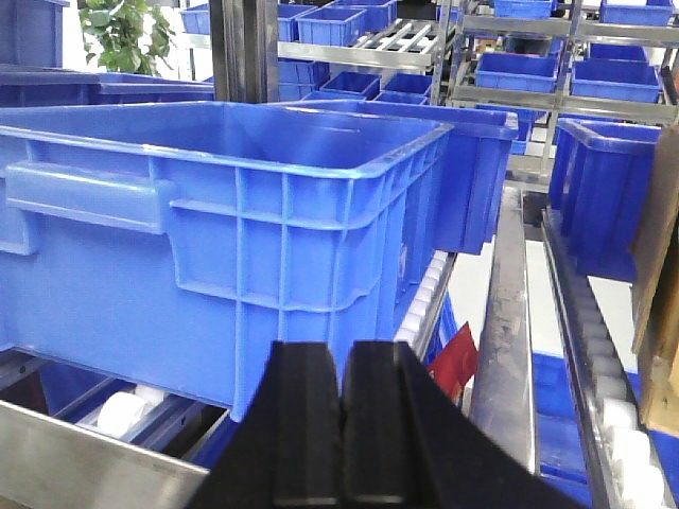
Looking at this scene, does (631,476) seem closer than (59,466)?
No

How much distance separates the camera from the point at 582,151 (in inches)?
28.23

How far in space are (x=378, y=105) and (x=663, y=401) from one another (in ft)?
2.734

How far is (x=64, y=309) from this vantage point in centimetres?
34.8

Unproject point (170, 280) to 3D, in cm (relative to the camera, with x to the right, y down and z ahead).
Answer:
(-10.5, 2.6, 31.2)

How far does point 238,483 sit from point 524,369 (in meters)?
0.352

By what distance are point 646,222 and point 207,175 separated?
0.495 metres

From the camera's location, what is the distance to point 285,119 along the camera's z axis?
2.234 feet

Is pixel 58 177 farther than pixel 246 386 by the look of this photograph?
No

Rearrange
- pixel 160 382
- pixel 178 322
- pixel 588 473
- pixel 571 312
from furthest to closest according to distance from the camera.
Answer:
pixel 571 312, pixel 588 473, pixel 160 382, pixel 178 322

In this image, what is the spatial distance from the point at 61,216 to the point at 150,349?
0.100 meters

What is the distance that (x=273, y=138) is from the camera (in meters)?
0.693

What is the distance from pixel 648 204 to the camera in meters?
0.581

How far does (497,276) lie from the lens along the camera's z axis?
0.571 m

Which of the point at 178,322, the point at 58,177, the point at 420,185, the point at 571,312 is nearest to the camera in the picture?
the point at 58,177

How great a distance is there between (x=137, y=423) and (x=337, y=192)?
20.9 centimetres

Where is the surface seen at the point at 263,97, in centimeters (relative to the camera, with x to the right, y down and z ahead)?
(-15.7, -27.4, 101.3)

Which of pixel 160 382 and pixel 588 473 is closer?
pixel 160 382

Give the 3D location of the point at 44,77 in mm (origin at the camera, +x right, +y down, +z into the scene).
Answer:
(-393, -208, 680)

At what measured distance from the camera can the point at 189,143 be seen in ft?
2.096

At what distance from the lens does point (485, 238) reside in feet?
2.309

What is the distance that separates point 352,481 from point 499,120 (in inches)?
40.32

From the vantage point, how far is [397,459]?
0.080 metres
